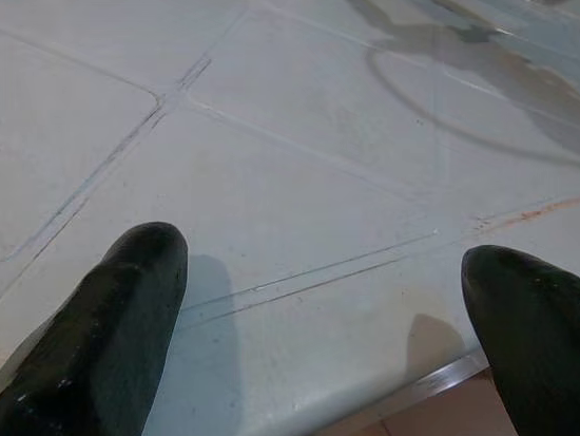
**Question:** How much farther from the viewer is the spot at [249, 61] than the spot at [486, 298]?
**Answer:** Approximately 10.9 centimeters

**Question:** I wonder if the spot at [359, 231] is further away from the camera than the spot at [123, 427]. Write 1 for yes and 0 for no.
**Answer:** 1

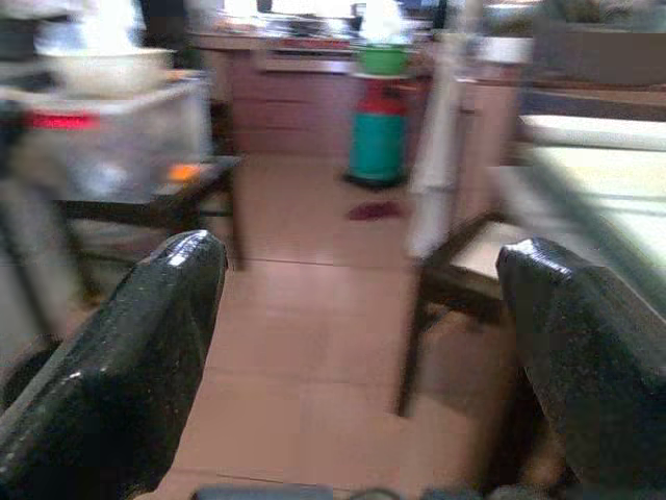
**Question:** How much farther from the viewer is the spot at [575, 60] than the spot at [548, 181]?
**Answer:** Approximately 52.9 centimeters

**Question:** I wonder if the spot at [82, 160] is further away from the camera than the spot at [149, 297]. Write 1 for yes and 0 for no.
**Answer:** 1

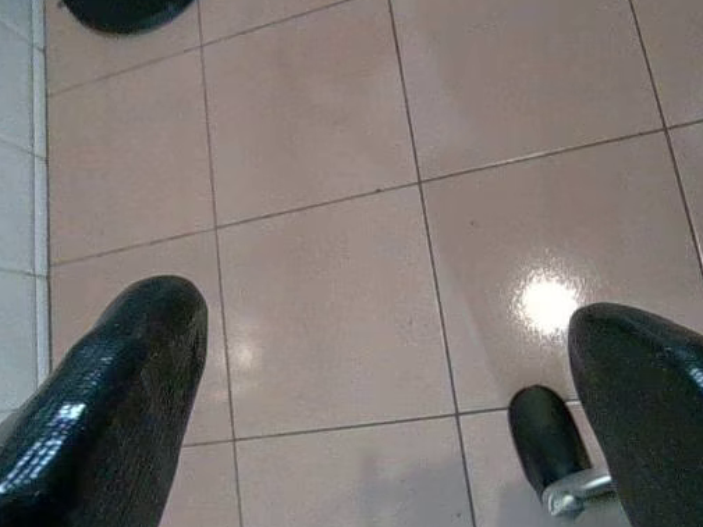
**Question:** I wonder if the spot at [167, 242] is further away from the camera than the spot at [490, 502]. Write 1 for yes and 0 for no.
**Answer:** 1

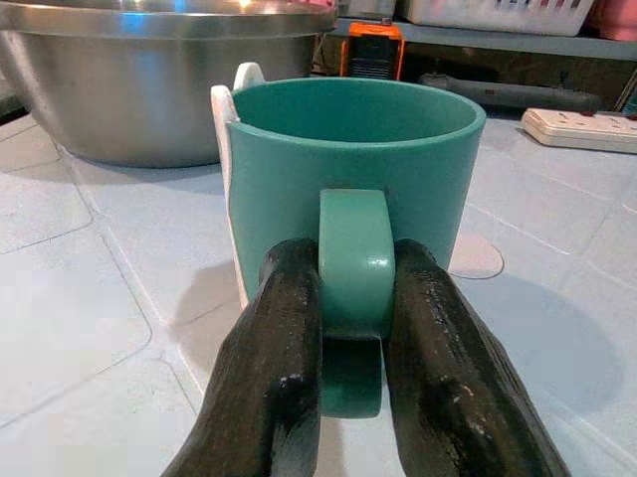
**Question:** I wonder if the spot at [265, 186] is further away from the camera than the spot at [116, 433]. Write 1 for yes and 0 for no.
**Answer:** 0

